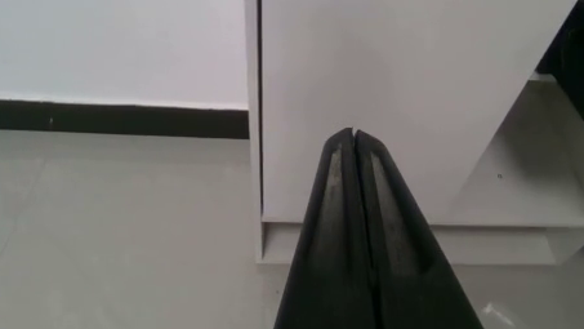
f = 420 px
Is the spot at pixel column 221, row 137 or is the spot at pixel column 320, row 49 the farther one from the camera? the spot at pixel column 221, row 137
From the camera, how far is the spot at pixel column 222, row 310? 0.649 m
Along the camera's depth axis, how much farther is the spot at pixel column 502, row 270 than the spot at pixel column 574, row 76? 0.316 m
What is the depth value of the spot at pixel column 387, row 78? 0.391 m
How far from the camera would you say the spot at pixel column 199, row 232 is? 0.715 m
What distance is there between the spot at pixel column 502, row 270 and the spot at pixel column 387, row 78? 0.511 m
